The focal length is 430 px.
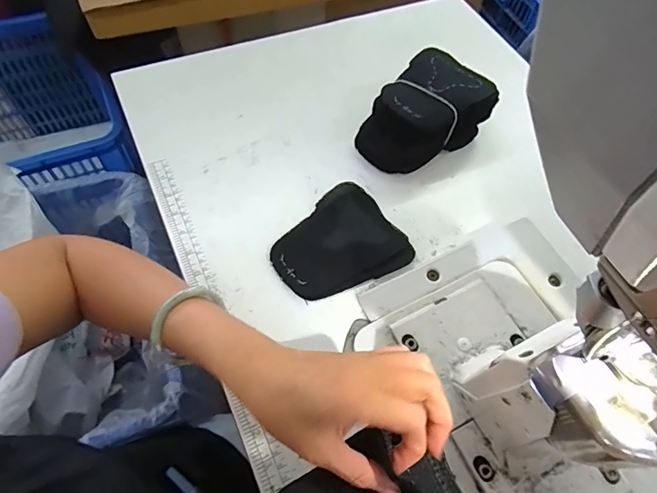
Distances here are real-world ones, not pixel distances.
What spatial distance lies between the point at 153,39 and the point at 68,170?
269 millimetres

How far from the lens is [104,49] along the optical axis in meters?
0.682

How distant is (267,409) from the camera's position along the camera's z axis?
0.892ft

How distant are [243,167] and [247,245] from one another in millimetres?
102

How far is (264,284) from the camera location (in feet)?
1.397

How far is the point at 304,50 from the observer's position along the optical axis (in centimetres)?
62.3

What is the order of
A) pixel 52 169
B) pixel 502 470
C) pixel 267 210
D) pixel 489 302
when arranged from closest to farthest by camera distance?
pixel 502 470, pixel 489 302, pixel 267 210, pixel 52 169

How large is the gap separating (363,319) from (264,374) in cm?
15.2

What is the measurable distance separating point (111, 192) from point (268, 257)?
16.04 inches

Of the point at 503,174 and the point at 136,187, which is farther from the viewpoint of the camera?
the point at 136,187

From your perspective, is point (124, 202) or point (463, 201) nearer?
point (463, 201)

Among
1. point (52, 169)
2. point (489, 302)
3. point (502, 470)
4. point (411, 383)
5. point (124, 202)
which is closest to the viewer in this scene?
point (411, 383)

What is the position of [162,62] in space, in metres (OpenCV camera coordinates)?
(-0.217, -0.240, 0.574)

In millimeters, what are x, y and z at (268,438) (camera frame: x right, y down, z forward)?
(-49, 156, 355)

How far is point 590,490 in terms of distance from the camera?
1.064ft

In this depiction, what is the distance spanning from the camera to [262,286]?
0.424 meters

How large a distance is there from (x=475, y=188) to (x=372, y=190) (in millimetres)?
122

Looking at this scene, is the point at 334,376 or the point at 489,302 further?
the point at 489,302

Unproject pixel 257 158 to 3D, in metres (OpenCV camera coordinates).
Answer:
(-0.081, -0.101, 0.501)

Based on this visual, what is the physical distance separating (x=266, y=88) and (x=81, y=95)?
0.623m

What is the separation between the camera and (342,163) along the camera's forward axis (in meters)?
0.503

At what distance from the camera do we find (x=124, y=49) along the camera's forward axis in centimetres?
69.1

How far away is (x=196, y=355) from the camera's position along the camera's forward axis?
11.84 inches
